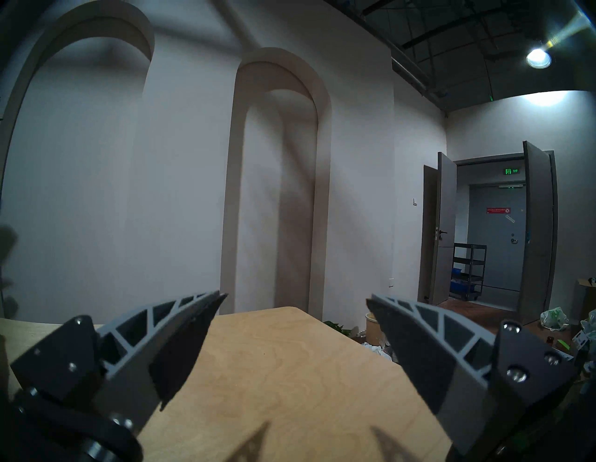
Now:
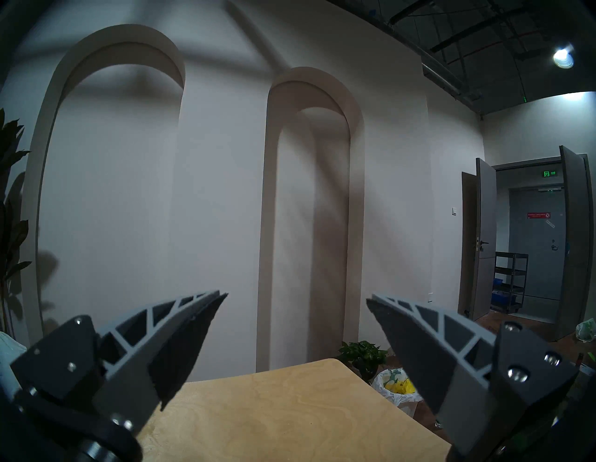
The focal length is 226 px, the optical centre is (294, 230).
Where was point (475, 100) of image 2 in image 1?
[441, 97]
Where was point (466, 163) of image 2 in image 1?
[428, 156]
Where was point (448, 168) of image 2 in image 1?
[411, 160]
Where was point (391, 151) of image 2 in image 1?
[356, 138]
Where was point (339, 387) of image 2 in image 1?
[296, 326]
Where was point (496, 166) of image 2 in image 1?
[457, 161]
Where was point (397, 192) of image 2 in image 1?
[361, 178]
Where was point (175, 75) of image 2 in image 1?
[144, 48]
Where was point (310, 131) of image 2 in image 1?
[279, 113]
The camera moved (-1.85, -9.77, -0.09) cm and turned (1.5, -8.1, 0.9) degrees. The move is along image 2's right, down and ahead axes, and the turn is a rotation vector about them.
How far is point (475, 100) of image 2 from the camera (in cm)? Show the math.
Same point in image 1: (441, 97)
Lens distortion: too large to triangulate
Depth ≈ 302.8 cm
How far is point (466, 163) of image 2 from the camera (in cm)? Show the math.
Same point in image 1: (428, 156)
Lens distortion: too large to triangulate
Depth ≈ 287.1 cm
